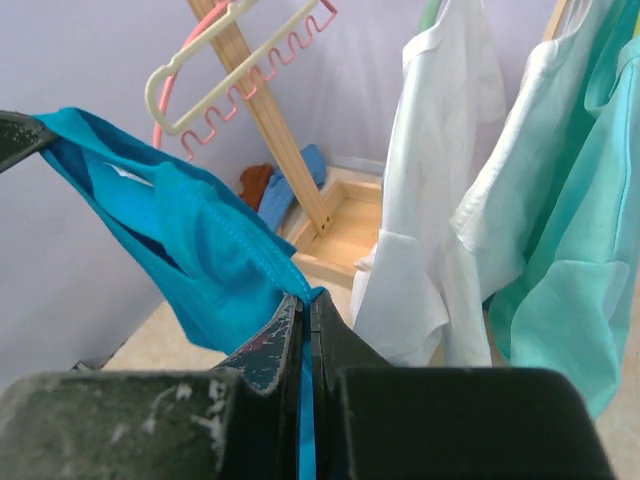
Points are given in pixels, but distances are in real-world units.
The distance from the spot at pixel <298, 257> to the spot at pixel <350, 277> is 122 mm.
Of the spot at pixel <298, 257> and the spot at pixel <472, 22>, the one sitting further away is the spot at pixel <298, 257>.
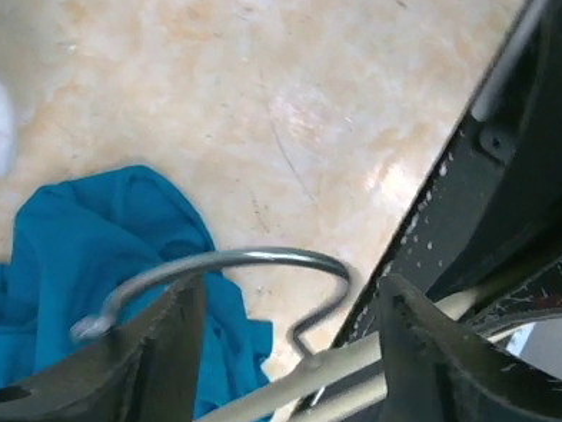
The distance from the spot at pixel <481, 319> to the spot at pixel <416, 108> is 299 mm.
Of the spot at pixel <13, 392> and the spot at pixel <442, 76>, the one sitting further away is the spot at pixel <442, 76>.
